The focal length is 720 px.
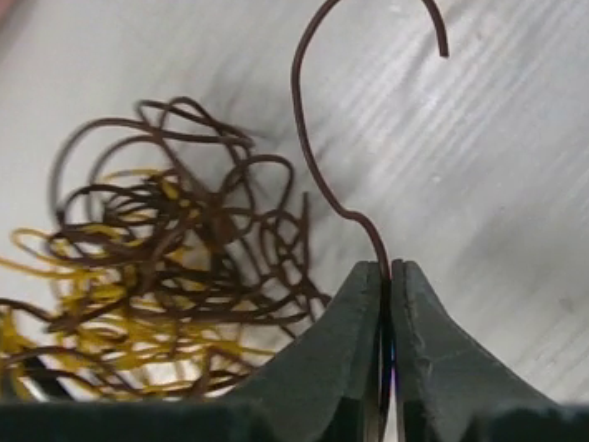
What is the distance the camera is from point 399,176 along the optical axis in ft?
0.593

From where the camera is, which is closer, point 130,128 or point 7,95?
point 130,128

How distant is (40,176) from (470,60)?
149mm

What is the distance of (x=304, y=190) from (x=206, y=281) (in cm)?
3.8

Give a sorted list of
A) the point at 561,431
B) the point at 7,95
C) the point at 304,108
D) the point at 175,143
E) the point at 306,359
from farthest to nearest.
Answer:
the point at 7,95 > the point at 175,143 > the point at 304,108 > the point at 306,359 > the point at 561,431

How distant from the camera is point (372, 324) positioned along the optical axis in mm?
106

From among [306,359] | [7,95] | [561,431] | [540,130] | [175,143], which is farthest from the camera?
[7,95]

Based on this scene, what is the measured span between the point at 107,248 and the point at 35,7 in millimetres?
84

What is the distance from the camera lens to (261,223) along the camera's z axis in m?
0.202

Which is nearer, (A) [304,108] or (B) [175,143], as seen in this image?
(A) [304,108]

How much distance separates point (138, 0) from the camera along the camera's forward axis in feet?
0.687

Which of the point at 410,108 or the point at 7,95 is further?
the point at 7,95

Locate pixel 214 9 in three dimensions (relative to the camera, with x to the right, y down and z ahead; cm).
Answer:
(-2.1, -5.8, 19.7)

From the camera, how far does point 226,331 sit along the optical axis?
0.699 ft

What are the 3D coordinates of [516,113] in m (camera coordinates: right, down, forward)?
(0.052, -0.025, 0.162)

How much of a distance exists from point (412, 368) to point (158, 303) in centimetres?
12.6

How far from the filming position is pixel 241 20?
7.63 inches

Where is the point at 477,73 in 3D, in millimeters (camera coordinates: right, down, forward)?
(43, -35, 164)

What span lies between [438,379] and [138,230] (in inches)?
5.49

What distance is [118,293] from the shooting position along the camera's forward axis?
20.3 centimetres

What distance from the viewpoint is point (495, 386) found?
80 millimetres

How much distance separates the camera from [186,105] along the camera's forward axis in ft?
0.684

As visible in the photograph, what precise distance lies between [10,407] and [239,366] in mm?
178
